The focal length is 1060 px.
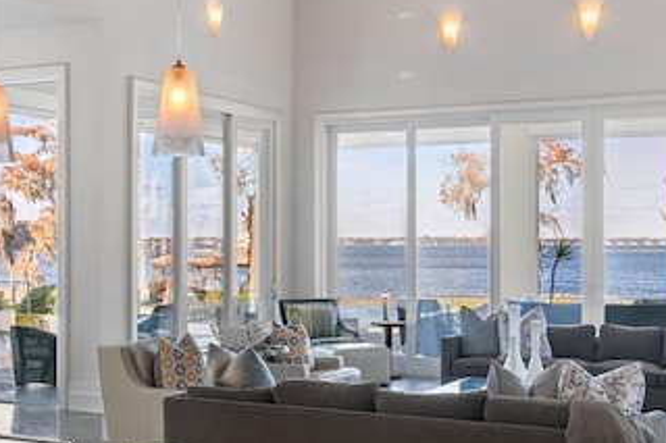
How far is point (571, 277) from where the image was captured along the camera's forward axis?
11.3m

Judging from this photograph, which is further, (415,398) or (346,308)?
(346,308)

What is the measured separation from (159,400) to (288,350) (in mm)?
2006

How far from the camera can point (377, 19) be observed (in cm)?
1198

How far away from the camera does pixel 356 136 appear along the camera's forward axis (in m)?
12.4

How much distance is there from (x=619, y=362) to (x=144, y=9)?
17.3ft

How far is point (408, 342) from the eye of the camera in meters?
11.9

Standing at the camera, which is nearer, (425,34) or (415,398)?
(415,398)

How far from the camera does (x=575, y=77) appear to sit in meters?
11.1

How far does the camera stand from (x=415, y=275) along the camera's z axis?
12.0m

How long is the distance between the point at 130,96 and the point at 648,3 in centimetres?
522

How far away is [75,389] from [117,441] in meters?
2.37

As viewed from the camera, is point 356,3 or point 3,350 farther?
point 356,3

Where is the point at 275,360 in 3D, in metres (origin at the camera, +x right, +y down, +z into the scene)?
(-0.47, 1.14, 8.64)

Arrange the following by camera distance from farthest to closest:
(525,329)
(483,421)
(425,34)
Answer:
(425,34), (525,329), (483,421)

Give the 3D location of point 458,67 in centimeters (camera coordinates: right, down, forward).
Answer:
(136, -166, 1161)

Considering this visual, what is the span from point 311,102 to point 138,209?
333 cm

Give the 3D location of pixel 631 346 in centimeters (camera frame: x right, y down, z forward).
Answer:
(261, 110, 942)

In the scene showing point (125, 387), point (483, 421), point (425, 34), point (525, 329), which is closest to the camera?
point (483, 421)

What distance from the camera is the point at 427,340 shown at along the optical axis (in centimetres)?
1186

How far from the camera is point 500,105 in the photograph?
11.4m

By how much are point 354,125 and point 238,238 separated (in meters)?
1.97

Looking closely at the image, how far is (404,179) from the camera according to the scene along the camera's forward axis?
12.1 metres
